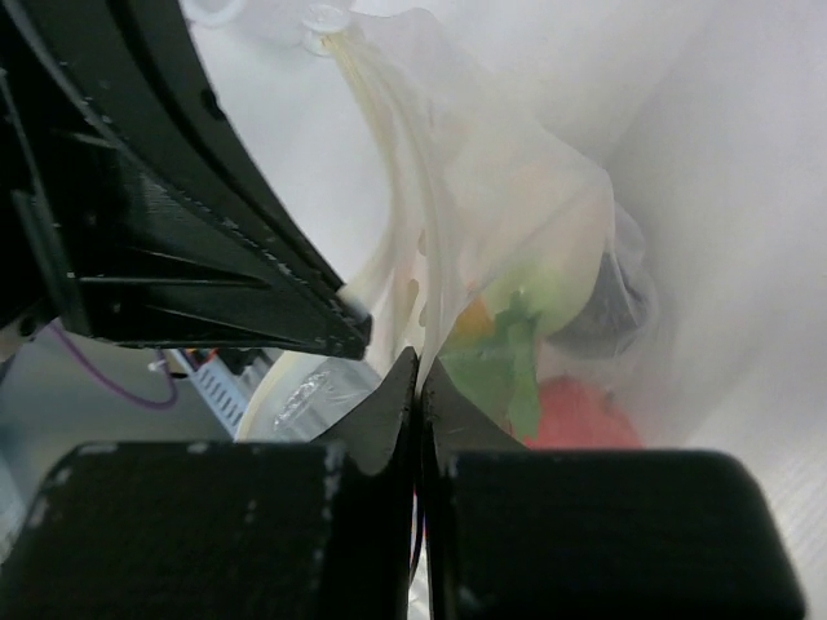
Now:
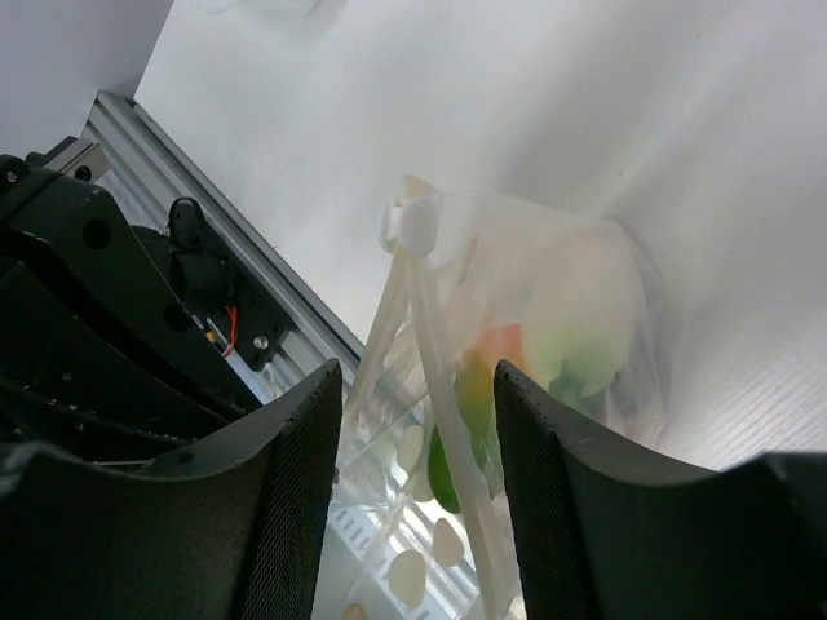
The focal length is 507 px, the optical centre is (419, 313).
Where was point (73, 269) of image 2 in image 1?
moved
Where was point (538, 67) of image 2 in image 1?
[494, 82]
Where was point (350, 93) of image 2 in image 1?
[329, 122]
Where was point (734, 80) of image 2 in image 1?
[666, 74]
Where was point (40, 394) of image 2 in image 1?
moved
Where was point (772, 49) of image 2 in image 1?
[693, 46]
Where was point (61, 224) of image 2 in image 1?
moved
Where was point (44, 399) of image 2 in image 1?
moved
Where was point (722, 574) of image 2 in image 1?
on the gripper
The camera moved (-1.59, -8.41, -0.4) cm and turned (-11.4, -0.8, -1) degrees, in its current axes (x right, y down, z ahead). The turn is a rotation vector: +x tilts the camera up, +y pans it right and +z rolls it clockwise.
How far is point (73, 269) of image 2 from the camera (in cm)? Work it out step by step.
Same point in image 1: it moved, so can't triangulate
Estimated depth ≈ 12.9 cm
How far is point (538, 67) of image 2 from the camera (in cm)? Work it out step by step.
Same point in image 1: (494, 82)
Lens distortion: small
Corrected for the turn = (494, 82) rotated by (11.4, 0.8, 1) degrees = (516, -53)
Disparity in y = -53 − 67 = -120 px
Pixels from centre = -53 − 313 = -366 px
Depth = (focal length × move down − pixels from centre × move ahead) / disparity = (507 × (-8.41) − (-366) × (-0.4)) / (-120) = (-4263.87 − 146.4) / (-120) = -4410.27 / (-120) = 36.8 cm
